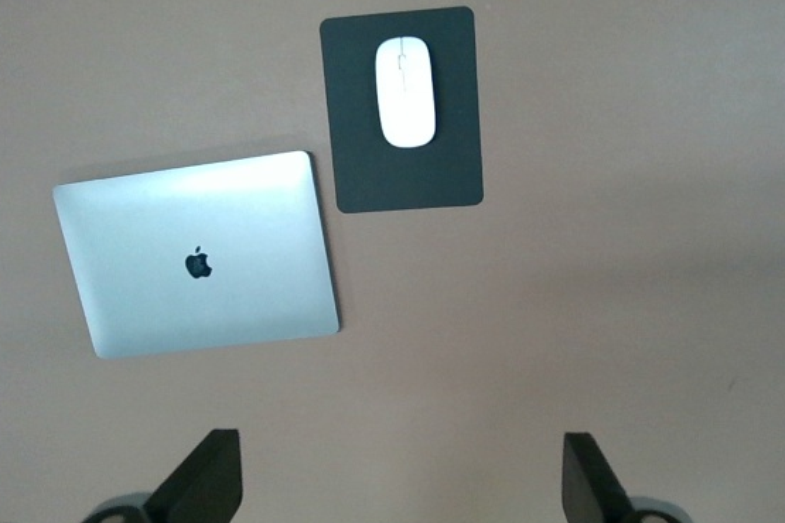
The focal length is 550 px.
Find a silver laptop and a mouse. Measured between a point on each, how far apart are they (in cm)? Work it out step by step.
Silver laptop: pixel (202, 255), depth ≈ 63.0 cm
Mouse: pixel (405, 84), depth ≈ 56.8 cm
Offset in the image plane ≈ 29.6 cm
Depth offset = 63.0 − 56.8 = 6.2 cm
Straight-line distance = √(offset in the image plane² + depth offset²) = √(29.6² + 6.2²) = 30.2 cm
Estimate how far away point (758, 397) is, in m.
0.639
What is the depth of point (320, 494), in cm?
69.0
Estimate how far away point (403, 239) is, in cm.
62.2
